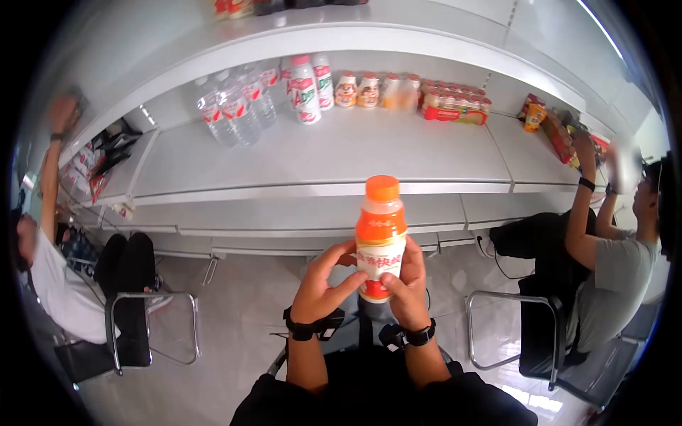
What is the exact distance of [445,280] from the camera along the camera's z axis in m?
1.089

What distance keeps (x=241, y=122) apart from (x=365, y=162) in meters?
0.337

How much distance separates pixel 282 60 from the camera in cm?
44.8

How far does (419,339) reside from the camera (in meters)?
0.307

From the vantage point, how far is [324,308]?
29.4 cm

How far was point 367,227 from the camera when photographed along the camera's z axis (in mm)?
266

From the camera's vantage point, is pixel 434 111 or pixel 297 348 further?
pixel 434 111

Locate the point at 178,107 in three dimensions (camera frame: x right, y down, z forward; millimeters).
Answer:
(-624, -368, 573)

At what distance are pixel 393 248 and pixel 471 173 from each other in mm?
474

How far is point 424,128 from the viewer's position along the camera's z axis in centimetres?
56.7

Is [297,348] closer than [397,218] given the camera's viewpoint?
No

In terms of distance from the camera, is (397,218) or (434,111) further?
(434,111)

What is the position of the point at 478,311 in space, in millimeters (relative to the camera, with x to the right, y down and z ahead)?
(892, 703, 1140)

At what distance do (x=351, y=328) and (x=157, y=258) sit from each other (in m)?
1.119

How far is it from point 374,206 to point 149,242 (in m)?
1.188

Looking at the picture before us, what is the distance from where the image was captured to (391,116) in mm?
567

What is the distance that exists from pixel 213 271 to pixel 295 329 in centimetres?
116.7

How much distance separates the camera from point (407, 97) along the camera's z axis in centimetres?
54.0

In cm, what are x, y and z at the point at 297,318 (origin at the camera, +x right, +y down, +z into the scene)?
(-7.1, 17.0, 29.3)

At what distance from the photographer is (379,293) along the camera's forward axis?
0.304 meters

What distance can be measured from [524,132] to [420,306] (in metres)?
0.791

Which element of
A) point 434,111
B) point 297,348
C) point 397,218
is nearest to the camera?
point 397,218

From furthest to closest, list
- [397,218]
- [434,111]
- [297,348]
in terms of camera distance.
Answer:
[434,111] > [297,348] > [397,218]
